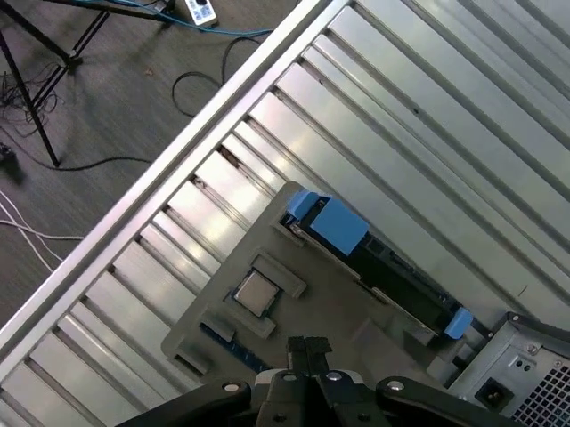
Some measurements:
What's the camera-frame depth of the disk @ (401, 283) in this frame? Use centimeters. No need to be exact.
19 centimeters
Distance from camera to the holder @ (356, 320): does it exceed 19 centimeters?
yes
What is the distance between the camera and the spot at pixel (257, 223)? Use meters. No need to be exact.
0.34 meters
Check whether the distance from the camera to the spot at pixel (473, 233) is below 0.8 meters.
yes
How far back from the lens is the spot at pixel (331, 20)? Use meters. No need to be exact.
0.36 meters
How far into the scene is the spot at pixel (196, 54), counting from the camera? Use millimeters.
1207 millimeters
